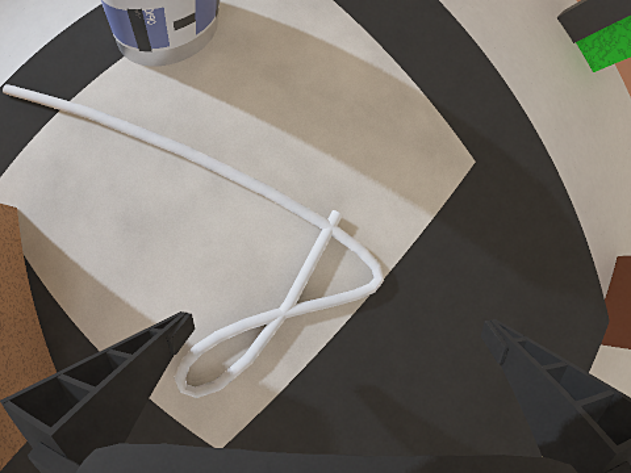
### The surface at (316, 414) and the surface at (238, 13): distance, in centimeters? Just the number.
25.2

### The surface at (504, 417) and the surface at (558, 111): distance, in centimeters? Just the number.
181.2

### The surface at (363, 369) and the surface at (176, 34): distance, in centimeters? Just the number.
21.2

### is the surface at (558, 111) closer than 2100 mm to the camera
yep

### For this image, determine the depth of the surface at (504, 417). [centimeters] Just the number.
20.7

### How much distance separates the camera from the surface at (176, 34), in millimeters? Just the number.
122

